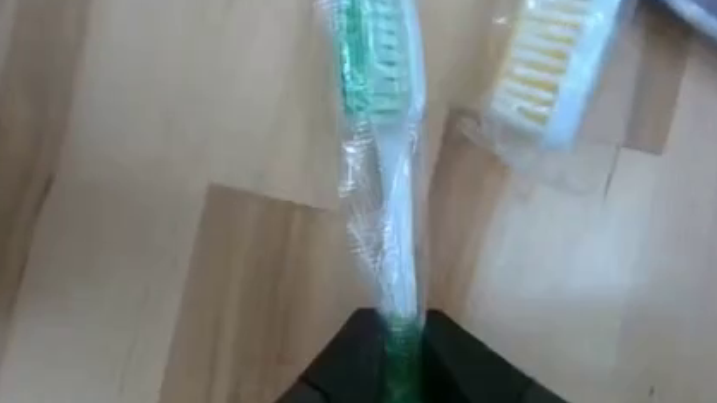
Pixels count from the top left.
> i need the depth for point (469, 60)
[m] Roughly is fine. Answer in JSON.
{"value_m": 0.09}
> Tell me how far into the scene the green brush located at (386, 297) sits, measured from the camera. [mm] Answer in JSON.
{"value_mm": 87}
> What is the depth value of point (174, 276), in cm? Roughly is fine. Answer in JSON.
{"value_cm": 9}
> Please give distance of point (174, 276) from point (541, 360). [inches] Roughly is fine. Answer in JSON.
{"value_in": 2}
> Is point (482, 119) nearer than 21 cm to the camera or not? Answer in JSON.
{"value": true}
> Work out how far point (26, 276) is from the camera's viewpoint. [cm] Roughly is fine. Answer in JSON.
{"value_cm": 9}
